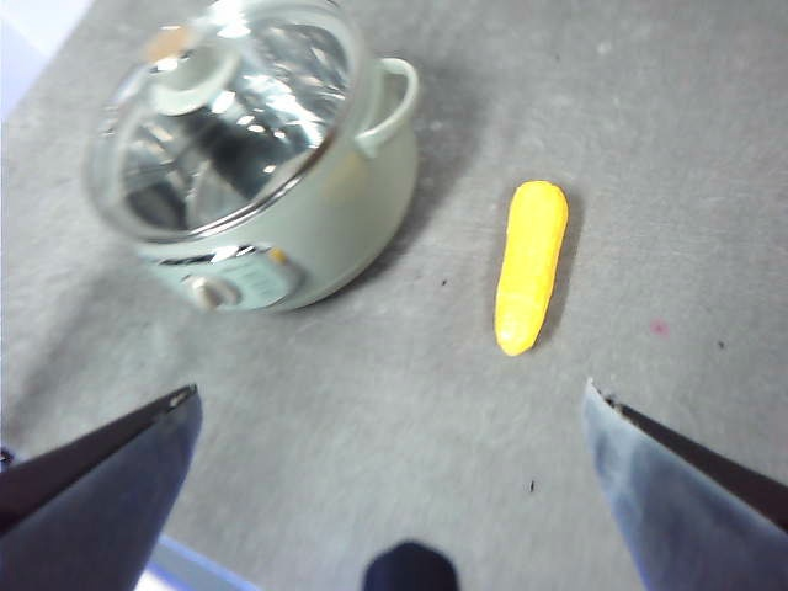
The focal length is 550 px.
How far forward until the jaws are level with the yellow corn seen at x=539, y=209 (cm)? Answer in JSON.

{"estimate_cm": 29.1}

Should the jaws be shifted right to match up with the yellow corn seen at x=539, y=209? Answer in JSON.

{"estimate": true}

